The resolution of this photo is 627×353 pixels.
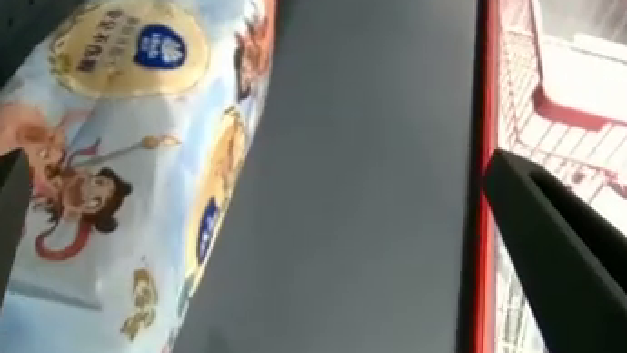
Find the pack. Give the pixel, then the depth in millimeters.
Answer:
(146, 166), 174 millimeters

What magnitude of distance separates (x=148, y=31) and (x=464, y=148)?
0.212 meters

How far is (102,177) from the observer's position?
0.169 meters

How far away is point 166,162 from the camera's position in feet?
0.585

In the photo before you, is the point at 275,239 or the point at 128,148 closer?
the point at 128,148

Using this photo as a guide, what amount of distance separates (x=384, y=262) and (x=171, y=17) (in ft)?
0.510

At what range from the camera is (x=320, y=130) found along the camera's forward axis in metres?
0.356

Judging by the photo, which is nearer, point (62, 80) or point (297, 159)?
point (62, 80)

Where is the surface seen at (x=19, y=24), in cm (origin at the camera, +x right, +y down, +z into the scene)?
(-19.0, -9.9, 36.2)

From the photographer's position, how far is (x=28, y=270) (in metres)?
0.147

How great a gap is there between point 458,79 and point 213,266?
0.701 ft

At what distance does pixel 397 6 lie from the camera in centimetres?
45.7

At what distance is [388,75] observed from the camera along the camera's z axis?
0.398 metres

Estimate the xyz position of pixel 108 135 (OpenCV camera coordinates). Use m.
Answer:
(-0.064, -0.013, 0.179)

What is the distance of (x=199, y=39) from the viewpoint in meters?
0.214

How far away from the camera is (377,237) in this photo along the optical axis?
1.008 feet

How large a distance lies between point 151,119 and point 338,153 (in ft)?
0.564

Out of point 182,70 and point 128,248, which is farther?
point 182,70
